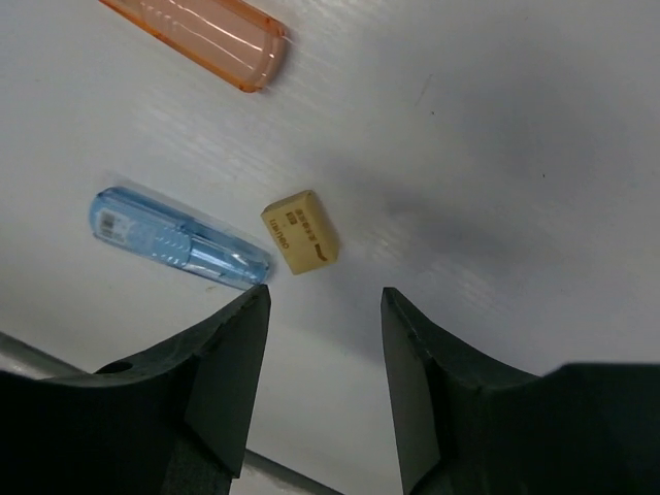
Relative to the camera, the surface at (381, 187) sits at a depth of 171 mm.
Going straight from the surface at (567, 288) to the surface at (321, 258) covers 112 mm.
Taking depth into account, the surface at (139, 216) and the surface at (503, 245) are 162 mm apart.
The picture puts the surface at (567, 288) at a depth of 181 mm.
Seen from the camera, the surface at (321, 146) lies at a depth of 166 mm.
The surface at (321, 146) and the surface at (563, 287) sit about 125 mm from each other.
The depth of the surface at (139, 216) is 180 mm.
